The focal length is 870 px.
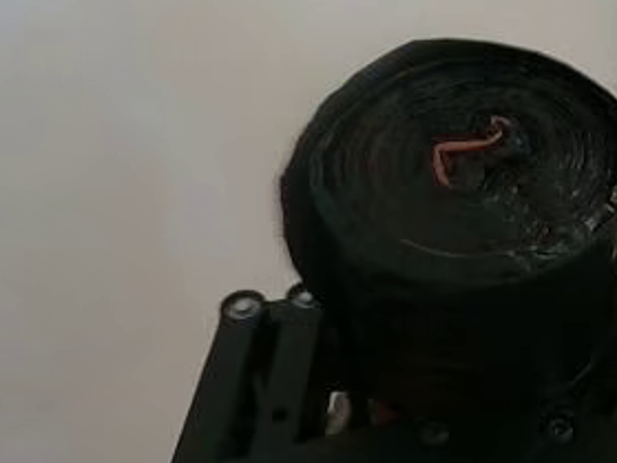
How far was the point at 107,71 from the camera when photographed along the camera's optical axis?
0.751 feet

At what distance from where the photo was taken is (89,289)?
25.2 cm

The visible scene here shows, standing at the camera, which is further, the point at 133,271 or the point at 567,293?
the point at 133,271

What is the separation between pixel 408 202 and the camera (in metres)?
0.131

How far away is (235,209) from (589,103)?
0.542 ft

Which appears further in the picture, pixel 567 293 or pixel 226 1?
pixel 226 1

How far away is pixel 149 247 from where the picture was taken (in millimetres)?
264

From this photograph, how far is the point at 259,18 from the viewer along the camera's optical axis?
10.35 inches

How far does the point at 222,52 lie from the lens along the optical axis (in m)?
0.257

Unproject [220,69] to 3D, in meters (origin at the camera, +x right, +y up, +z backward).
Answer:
(-0.025, 0.047, -0.259)

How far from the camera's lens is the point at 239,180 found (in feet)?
0.928

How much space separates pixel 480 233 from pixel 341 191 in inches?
0.91

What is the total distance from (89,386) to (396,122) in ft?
0.526

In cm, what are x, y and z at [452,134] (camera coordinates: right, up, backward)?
(2.3, 1.6, -13.7)

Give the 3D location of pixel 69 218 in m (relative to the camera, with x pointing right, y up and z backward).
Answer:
(-0.061, 0.004, -0.239)

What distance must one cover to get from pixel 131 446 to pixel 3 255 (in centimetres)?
9.0

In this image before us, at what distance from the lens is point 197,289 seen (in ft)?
0.939

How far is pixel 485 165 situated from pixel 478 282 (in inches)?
0.88

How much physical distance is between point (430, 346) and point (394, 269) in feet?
0.046

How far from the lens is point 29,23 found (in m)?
0.209
